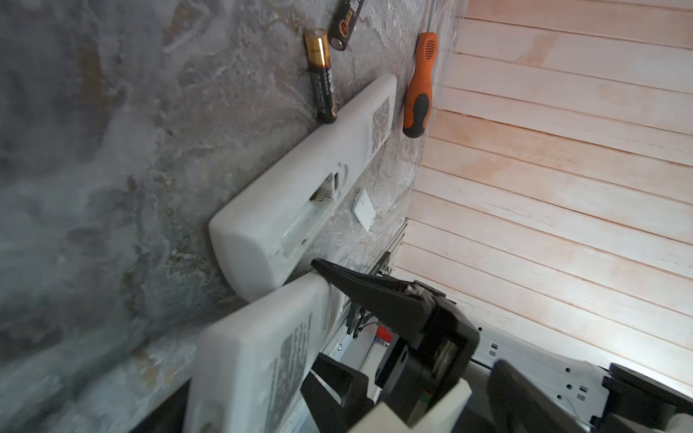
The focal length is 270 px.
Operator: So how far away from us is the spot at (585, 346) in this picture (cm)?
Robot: Around 68.5 cm.
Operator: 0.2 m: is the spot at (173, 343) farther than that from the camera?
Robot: Nope.
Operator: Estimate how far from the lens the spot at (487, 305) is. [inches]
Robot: 29.9 in or so.
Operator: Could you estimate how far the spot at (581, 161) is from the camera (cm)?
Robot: Somewhere near 60.3 cm.
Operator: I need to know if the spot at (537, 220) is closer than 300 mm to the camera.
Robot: Nope.
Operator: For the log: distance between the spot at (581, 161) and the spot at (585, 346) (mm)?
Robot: Roughly 447 mm.
